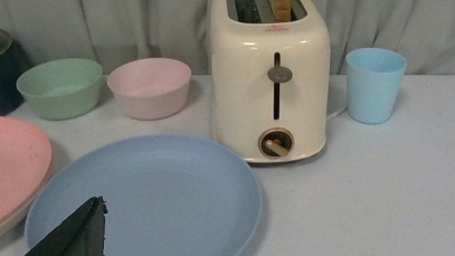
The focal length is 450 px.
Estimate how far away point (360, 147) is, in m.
0.55
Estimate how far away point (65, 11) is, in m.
0.65
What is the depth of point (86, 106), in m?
0.62
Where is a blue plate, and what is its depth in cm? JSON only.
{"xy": [180, 195], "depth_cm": 47.6}
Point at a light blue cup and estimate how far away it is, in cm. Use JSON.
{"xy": [373, 69], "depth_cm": 61.0}
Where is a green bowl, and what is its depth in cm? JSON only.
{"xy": [60, 77], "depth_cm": 67.7}
